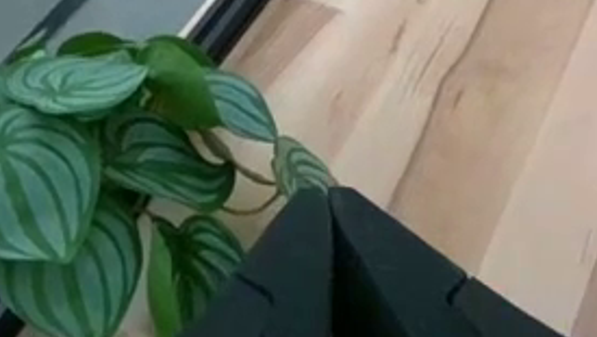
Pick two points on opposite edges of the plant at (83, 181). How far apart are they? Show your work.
Actual size ≈ 12.1 cm
Edge pixels: (11, 308), (167, 37)
Size in pixels = sqrt((167 - 11)^2 + (308 - 37)^2) = 313 px
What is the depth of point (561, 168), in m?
0.340
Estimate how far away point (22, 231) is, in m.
0.221
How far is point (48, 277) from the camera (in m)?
0.231
